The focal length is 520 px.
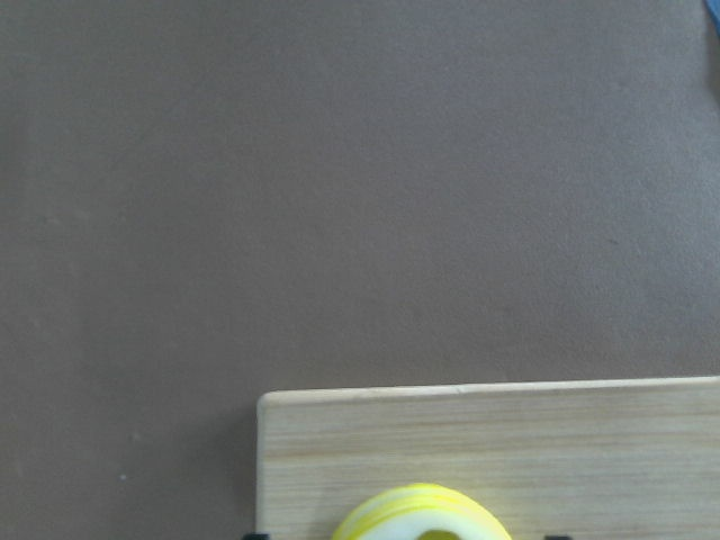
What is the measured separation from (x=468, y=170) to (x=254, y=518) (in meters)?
0.148

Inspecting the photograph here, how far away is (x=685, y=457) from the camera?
16.1 centimetres

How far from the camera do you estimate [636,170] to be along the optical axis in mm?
196

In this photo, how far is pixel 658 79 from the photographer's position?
0.666ft

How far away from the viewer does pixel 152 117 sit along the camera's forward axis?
0.694ft

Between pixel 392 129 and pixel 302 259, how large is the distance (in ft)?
0.204

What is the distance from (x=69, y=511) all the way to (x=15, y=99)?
16.5 centimetres

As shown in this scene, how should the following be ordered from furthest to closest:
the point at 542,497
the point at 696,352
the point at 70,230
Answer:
the point at 70,230
the point at 696,352
the point at 542,497

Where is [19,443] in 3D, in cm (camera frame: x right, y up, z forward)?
(-12.4, -6.4, 18.9)

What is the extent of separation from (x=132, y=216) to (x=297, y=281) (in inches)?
2.79

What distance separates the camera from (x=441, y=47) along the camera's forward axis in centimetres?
21.0

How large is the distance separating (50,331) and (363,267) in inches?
4.77

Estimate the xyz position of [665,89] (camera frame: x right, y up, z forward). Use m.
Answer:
(0.118, 0.070, 0.202)

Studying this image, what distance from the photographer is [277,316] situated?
0.193 meters

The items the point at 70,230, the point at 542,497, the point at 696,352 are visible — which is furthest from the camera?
the point at 70,230

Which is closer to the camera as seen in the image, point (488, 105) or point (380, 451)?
point (380, 451)

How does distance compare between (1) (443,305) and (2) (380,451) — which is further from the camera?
(1) (443,305)

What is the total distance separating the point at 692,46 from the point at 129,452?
0.866 ft

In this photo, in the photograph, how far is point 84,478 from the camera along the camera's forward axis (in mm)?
185

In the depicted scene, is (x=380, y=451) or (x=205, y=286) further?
(x=205, y=286)

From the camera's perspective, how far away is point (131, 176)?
207 mm

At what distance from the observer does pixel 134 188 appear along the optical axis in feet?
0.676

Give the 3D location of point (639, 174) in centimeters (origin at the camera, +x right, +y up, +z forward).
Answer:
(10.5, 3.5, 19.6)
